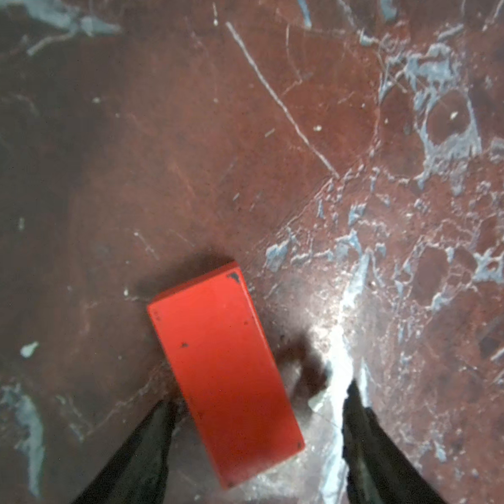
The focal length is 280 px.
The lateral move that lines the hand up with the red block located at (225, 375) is 0.9 centimeters left.
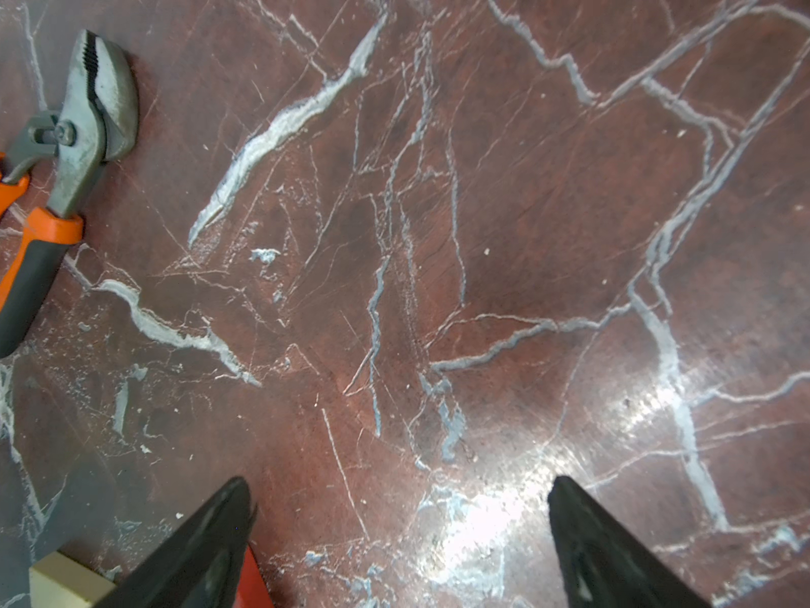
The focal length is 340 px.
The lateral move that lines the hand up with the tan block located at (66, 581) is 21.1 centimeters left.
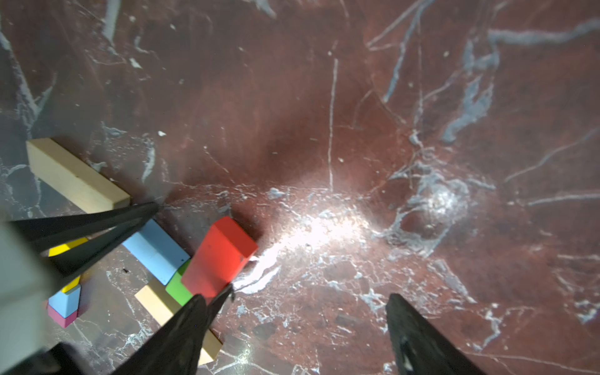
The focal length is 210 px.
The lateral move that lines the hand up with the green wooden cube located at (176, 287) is 9.7 centimeters left.
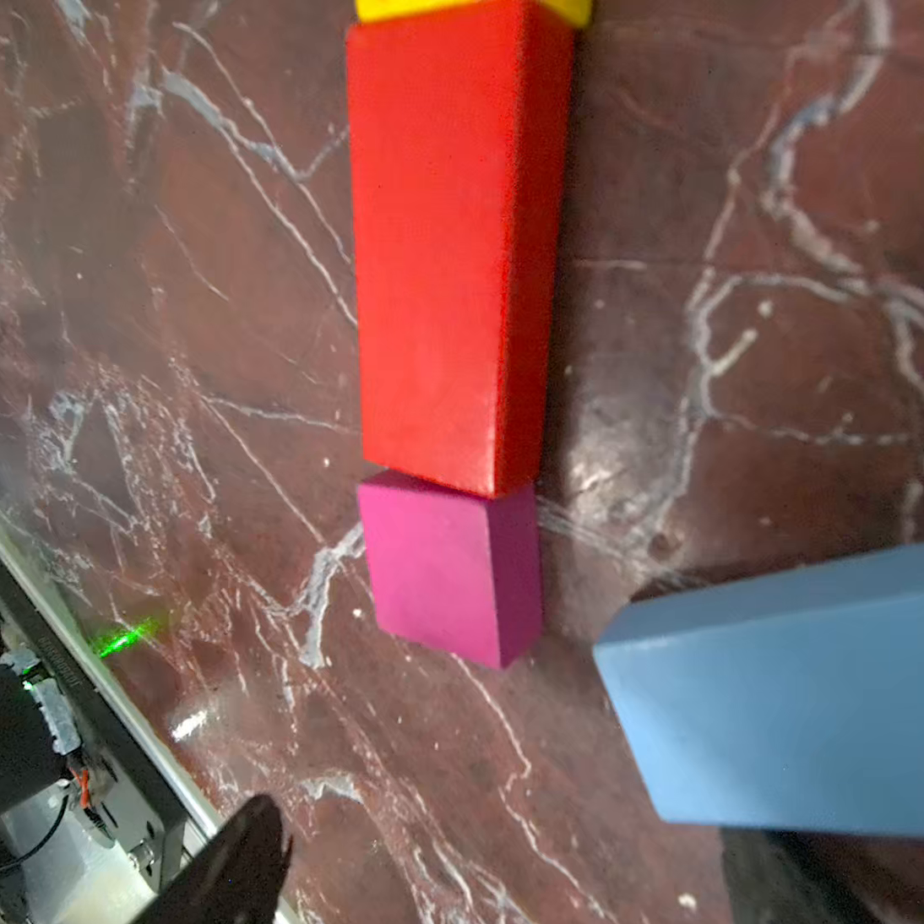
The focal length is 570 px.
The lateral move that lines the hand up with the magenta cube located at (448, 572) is 1.0 centimeters left.
